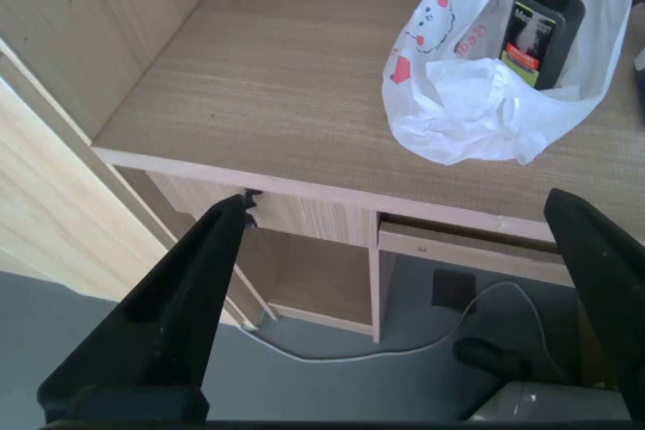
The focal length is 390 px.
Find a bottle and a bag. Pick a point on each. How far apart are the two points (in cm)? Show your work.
Bottle: at (544, 19), depth: about 35.1 cm
Bag: at (467, 112), depth: about 27.5 cm
Gap across the image: about 14.2 cm
Depth gap = 35.1 - 27.5 = 7.6 cm
Total distance = sqrt(gap across the image^2 + depth gap^2) = sqrt(14.2^2 + 7.6^2) = 16.1 cm
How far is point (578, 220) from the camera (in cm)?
10.8
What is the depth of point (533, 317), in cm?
95.1
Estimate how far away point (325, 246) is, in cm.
94.6
